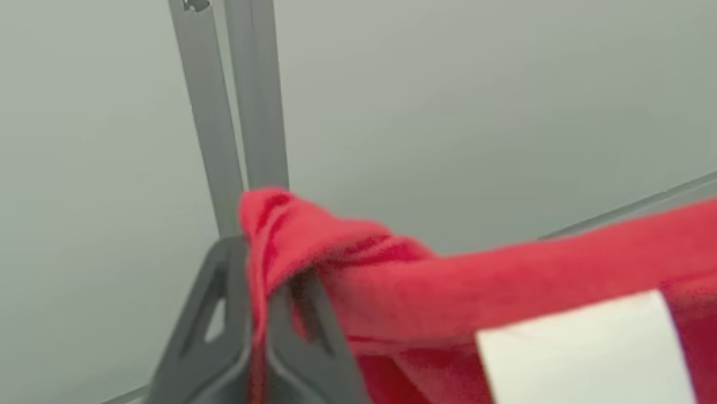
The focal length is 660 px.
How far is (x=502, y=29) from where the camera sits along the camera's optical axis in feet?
2.03

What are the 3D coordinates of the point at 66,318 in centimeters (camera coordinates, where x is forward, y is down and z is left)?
(57.8, 10.9, 27.2)

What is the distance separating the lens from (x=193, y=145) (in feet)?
1.77

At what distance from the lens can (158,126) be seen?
51.4cm

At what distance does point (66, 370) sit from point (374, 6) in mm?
448

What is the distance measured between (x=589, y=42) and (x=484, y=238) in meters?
0.23

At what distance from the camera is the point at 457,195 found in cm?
72.1

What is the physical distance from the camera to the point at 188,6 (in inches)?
18.58

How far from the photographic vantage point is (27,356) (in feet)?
1.90

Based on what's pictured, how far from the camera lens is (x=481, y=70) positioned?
0.64 m

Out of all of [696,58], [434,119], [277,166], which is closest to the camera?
[277,166]

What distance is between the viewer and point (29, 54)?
0.43 meters

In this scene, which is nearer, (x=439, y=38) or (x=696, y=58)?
(x=439, y=38)

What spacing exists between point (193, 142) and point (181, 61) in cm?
7.3

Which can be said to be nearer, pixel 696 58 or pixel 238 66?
pixel 238 66

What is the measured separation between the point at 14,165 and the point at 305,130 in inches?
9.69

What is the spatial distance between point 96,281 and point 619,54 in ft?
1.82

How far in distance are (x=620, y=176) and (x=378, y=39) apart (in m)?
0.40

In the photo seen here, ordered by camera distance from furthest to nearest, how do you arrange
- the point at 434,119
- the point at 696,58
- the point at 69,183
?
the point at 696,58 > the point at 434,119 > the point at 69,183

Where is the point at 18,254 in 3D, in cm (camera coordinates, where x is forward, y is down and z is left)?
(51.7, 4.4, 28.7)

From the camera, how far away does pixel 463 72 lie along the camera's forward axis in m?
0.63

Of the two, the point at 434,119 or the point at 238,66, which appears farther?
the point at 434,119

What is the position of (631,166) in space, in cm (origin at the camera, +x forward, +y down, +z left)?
(82.8, -4.0, -30.9)
